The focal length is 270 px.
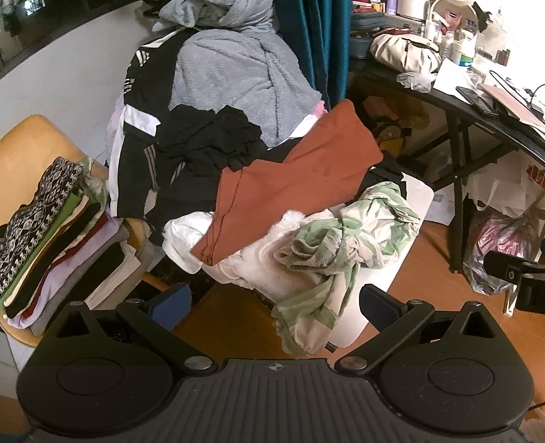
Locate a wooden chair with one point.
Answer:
(14, 158)

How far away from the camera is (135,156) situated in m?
0.494

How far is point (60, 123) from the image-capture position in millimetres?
1178

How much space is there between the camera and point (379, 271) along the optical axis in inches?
17.79

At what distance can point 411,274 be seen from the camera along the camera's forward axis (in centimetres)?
91.9

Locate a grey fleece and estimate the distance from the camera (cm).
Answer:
(235, 76), 51.1 cm

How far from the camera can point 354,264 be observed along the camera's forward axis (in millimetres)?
410

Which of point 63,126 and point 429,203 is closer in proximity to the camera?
point 429,203

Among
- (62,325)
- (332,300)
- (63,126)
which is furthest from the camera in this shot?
(63,126)

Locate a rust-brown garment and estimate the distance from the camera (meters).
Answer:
[295,179], 0.502 meters

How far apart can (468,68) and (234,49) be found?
27.16 inches

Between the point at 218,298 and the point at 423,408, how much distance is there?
932 mm

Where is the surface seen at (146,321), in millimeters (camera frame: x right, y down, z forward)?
(-42, 33, 77)

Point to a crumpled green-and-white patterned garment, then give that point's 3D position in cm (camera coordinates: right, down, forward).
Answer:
(349,232), at (12.1, 1.8, 41.0)

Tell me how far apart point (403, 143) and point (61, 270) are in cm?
127.4

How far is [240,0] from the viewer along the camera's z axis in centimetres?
41.5

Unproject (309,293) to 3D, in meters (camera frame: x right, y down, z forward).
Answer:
(0.057, 0.110, 0.399)

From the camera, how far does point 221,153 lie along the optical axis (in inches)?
19.14

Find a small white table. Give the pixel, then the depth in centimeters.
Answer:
(416, 205), 55.2 centimeters

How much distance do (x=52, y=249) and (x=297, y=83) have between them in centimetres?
64.3

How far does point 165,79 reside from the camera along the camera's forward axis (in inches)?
19.48

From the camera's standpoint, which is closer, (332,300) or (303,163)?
(332,300)
